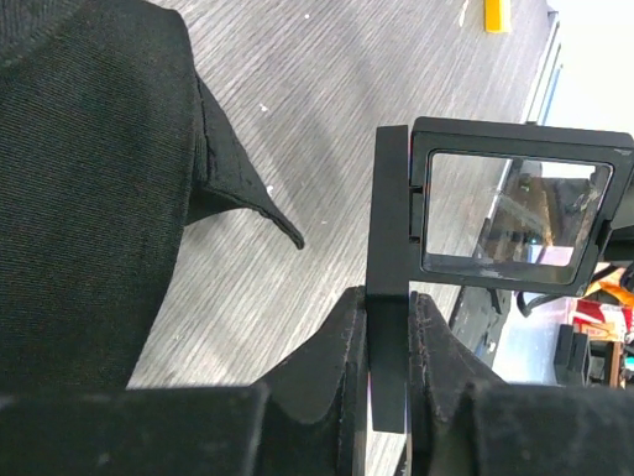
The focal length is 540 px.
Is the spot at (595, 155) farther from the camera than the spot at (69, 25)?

Yes.

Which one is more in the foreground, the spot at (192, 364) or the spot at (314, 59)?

spot at (192, 364)

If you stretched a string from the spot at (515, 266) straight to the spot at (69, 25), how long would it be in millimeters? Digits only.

150

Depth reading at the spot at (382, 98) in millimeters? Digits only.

258

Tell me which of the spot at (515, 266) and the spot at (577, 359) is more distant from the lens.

spot at (577, 359)

